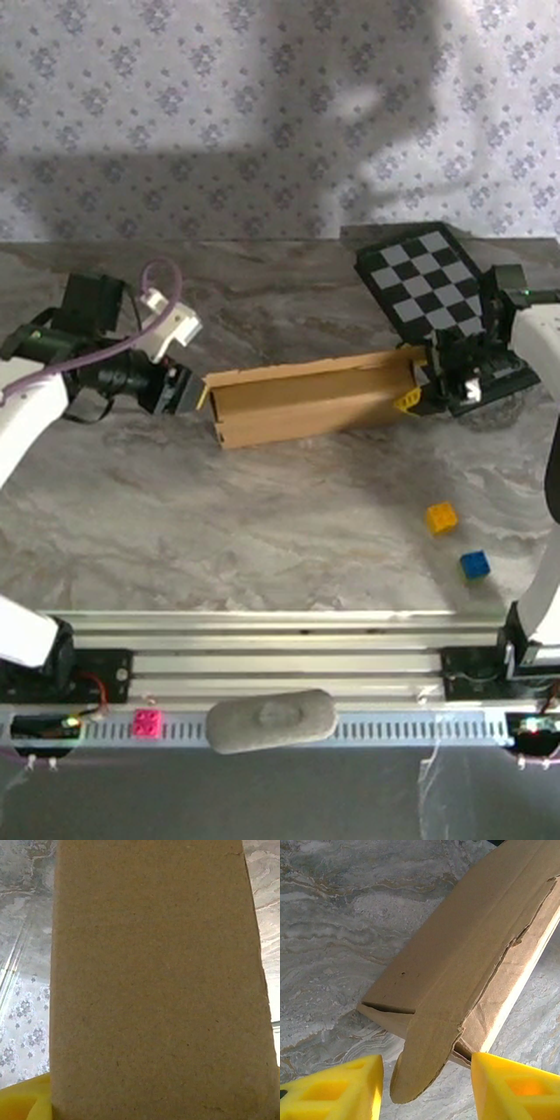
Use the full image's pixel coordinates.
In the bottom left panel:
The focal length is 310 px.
<question>Give the 3D distance separating the cardboard at <151, 971> and pixel <170, 963>. Measure in mm.</question>
<answer>5 mm</answer>
<question>Need depth of pixel <148, 849> from the camera.
[a] 149 mm [b] 282 mm [c] 79 mm</question>
<answer>[c]</answer>
<question>Depth estimate for the cardboard at <151, 971>, please.
[a] 130 mm [b] 231 mm [c] 73 mm</question>
<answer>[c]</answer>
